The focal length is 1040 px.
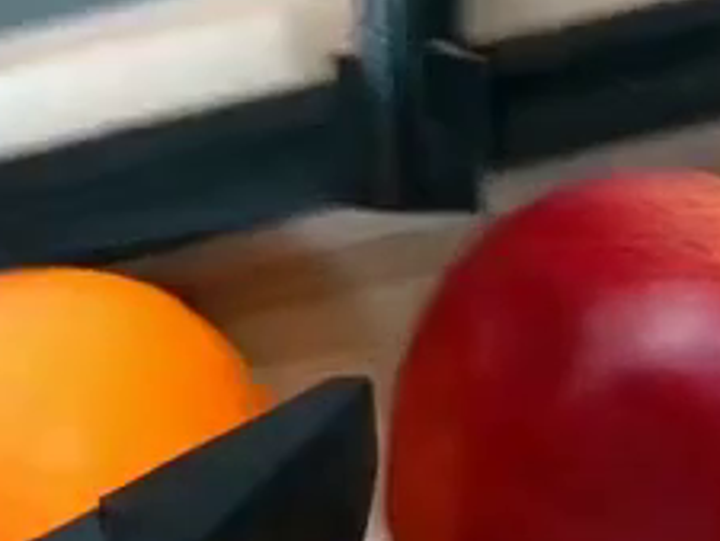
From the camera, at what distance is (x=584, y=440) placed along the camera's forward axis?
0.113m

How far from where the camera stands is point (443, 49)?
17.1cm

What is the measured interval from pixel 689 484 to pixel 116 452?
78 millimetres

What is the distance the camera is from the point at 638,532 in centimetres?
11.2

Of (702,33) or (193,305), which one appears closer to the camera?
(702,33)

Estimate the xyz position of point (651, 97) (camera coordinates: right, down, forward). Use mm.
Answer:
(49, -29, 169)

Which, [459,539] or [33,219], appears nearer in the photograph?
[459,539]

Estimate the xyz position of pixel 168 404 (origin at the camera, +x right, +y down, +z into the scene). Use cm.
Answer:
(-2.5, 1.9, 15.6)

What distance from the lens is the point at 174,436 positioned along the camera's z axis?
15.3cm

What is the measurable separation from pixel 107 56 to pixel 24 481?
0.085 m

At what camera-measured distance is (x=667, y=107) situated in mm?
169

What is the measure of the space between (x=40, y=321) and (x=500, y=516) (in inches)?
2.97

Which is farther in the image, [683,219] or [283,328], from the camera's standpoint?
[283,328]

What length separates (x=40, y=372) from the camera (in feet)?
0.511

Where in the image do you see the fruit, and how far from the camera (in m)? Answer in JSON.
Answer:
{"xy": [676, 504], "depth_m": 0.110}

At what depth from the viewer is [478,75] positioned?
171 mm

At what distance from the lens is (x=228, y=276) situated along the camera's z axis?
7.90 inches

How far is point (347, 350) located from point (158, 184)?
0.141 feet
